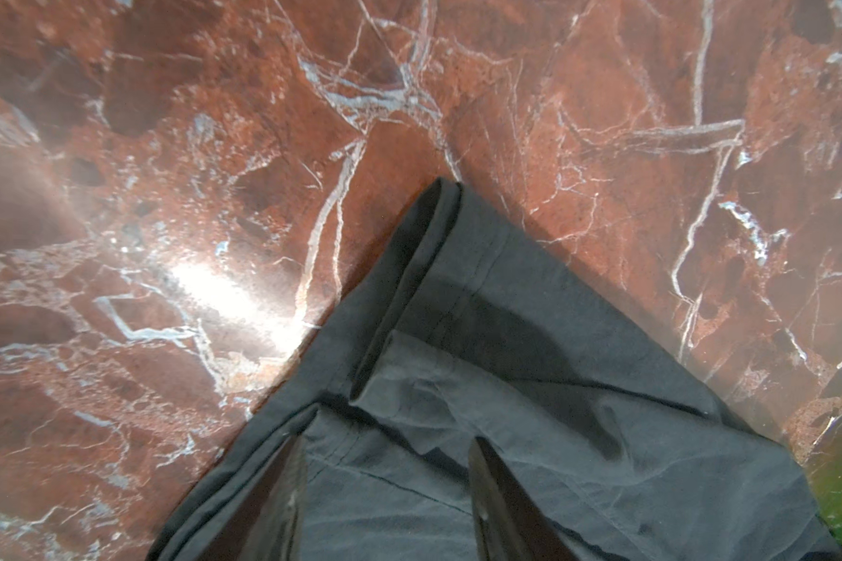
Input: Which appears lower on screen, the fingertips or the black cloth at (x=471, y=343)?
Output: The fingertips.
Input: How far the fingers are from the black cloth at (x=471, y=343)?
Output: 0.066 meters.
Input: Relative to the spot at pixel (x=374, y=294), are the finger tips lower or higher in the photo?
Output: Lower.
